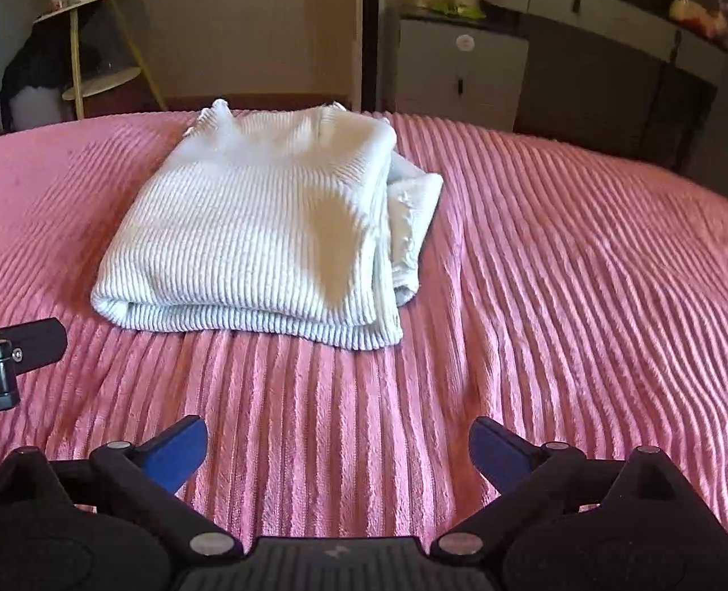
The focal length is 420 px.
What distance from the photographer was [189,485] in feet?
0.57

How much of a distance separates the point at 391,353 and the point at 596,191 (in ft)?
0.97

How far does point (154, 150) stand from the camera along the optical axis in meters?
0.40

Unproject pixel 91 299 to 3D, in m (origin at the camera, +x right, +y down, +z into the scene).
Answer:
(-0.162, 0.000, 0.215)

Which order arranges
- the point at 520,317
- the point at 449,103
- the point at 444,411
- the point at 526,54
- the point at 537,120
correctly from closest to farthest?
the point at 444,411 < the point at 520,317 < the point at 526,54 < the point at 449,103 < the point at 537,120

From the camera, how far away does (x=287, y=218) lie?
0.24 m

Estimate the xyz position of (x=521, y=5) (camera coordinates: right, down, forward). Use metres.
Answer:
(0.489, -0.883, 0.989)

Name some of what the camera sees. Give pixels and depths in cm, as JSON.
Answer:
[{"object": "bedspread", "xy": [585, 307], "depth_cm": 26.1}]

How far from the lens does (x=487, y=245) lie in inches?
11.86

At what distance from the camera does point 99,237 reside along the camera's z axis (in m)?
0.29

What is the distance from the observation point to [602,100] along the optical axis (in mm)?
1457

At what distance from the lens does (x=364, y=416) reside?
0.661 feet

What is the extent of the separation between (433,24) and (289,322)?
121.2cm

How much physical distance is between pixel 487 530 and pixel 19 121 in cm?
231.6

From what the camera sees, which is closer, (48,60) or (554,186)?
(554,186)

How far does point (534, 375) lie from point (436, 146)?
10.26 inches

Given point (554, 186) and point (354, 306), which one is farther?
point (554, 186)

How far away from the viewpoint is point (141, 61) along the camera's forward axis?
1.55m
